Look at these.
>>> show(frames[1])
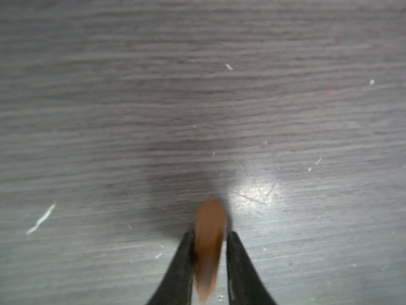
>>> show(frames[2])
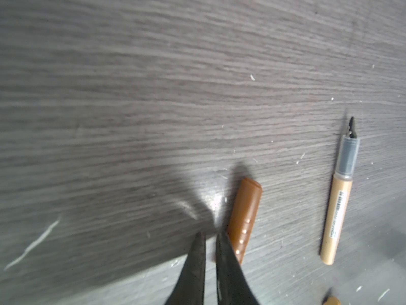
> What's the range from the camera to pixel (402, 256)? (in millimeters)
262 mm
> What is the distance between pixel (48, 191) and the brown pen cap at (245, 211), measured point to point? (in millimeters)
85 mm
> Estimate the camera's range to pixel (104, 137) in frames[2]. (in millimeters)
68 mm
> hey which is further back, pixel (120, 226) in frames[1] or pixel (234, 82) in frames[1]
pixel (120, 226) in frames[1]
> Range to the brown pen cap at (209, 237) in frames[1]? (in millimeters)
86 mm
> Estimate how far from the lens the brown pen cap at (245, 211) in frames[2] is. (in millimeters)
90 mm
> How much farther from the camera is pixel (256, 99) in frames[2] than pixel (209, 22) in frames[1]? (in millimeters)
24 mm
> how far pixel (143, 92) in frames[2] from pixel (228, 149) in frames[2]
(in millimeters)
47 mm
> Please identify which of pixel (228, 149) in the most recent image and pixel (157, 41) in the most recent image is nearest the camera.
pixel (157, 41) in the most recent image
